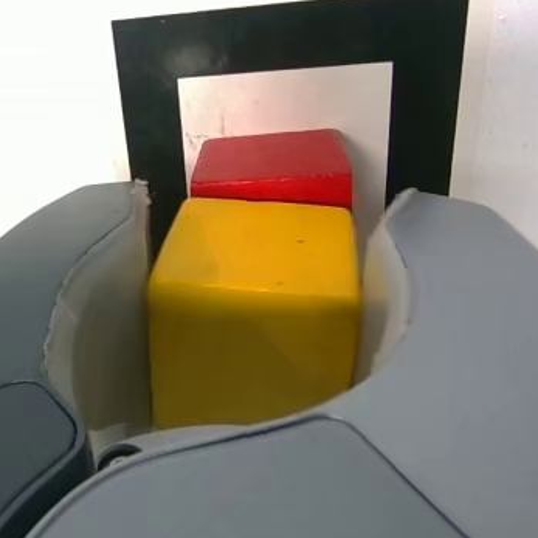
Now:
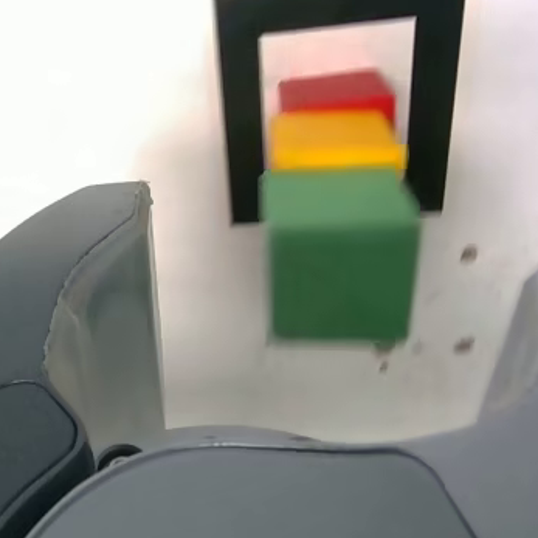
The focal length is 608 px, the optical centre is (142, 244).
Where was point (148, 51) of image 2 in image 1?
[29, 96]
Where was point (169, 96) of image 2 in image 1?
[61, 156]
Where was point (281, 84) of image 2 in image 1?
[206, 147]
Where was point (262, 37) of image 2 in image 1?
[182, 82]
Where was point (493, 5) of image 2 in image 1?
[507, 47]
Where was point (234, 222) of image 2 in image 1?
hidden
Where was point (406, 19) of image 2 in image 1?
[380, 65]
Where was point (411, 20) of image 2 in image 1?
[387, 67]
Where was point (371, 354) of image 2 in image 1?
hidden
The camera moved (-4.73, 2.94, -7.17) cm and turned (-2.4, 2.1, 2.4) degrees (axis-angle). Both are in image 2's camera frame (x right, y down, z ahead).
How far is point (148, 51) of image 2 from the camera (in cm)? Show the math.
Match in image 1: (29, 96)
Lens distortion: small
With the camera's turn undone = (29, 96) rotated by (2.4, -2.1, -2.4) degrees = (-2, 73)
Shift in x = -2 - 148 = -150 px
Pixels from centre = -2 - 142 = -144 px
Depth = (focal length × move right - pixels from centre × move ahead) / shift = (608 × (-4.73) - (-144) × (-7.17)) / (-150) = (-2875.84 - 1032.48) / (-150) = -3908.32 / (-150) = 26.1 cm
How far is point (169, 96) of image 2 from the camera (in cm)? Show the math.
Match in image 1: (61, 156)
Lens distortion: small
With the camera's turn undone = (61, 156) rotated by (2.4, -2.1, -2.4) degrees = (33, 133)
Shift in x = 33 - 169 = -136 px
Pixels from centre = 33 - 142 = -109 px
Depth = (focal length × move right - pixels from centre × move ahead) / shift = (608 × (-4.73) - (-109) × (-7.17)) / (-136) = (-2875.84 - 781.53) / (-136) = -3657.37 / (-136) = 26.9 cm
